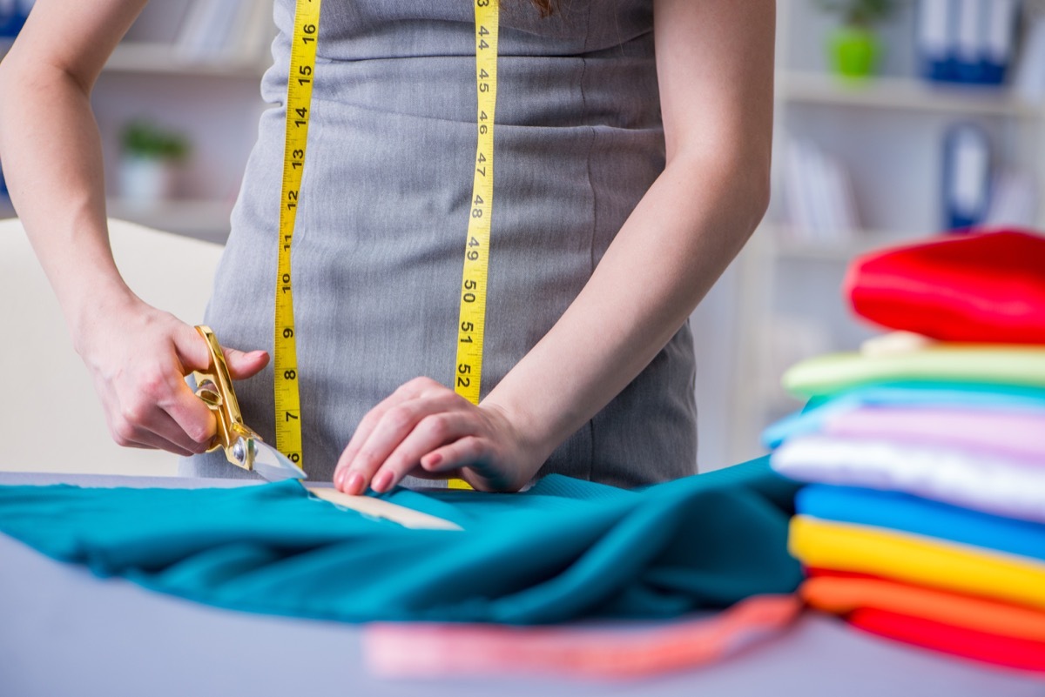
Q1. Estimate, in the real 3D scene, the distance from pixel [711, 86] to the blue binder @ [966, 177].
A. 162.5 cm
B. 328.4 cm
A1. B

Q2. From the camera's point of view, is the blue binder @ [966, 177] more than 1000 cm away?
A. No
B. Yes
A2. A

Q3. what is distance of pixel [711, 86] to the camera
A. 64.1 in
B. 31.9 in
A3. A

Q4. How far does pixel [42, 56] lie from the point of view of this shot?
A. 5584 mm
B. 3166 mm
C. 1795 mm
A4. C

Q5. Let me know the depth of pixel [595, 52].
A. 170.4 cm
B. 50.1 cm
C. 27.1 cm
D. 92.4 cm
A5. A

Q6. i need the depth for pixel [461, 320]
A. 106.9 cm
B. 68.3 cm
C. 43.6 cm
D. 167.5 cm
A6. D

